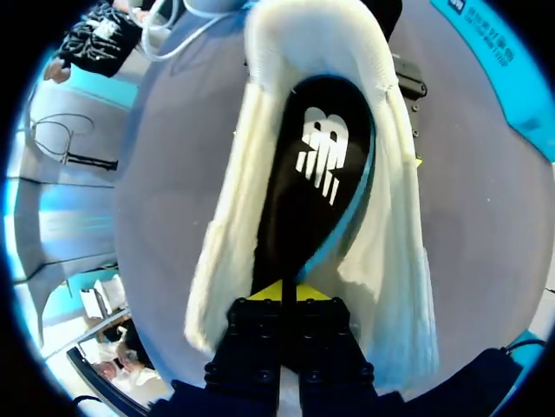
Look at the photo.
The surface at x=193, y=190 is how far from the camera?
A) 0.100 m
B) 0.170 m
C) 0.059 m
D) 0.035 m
B

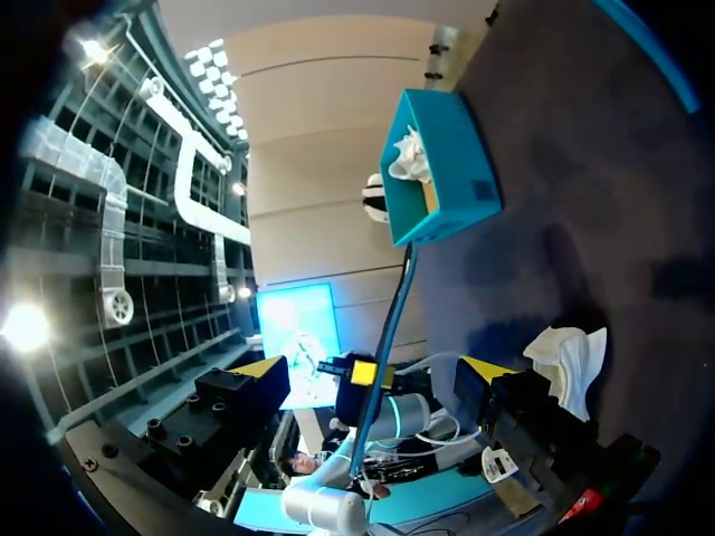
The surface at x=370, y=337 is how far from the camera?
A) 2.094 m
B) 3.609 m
A

